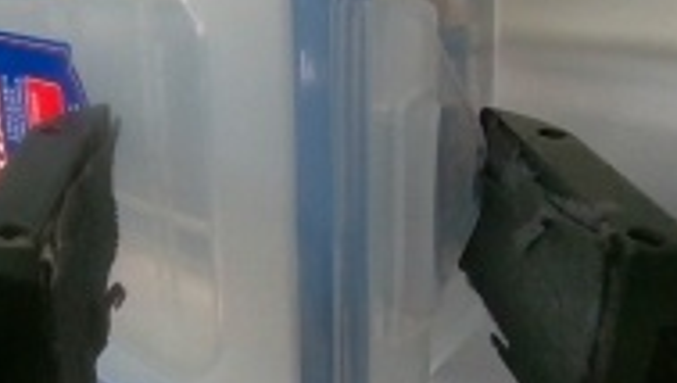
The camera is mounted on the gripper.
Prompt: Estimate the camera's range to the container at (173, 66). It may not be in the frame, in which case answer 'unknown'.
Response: About 8.4 centimeters.

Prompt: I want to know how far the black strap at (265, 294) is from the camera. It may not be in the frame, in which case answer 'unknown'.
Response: unknown

